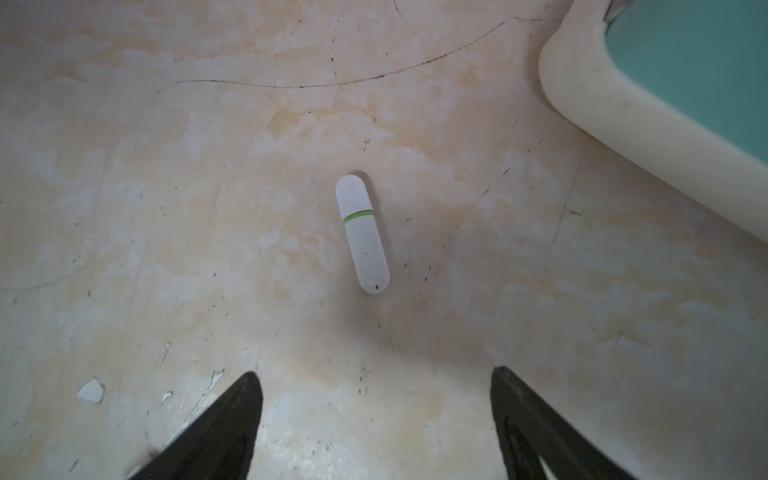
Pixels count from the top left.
The white usb drive seen at (362, 233): how do the jaws need to move on all three axes to get there? Left 0.3 inches, then up 0.9 inches, then forward 2.6 inches
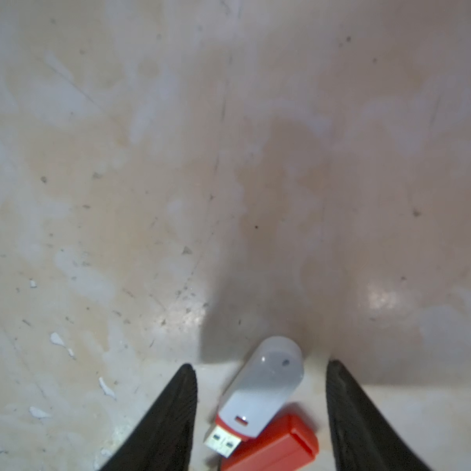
The white usb drive seen at (269, 389): how do the jaws need to move on all three axes to get there? Right 0.1 inches, then down 0.3 inches, then forward 0.1 inches
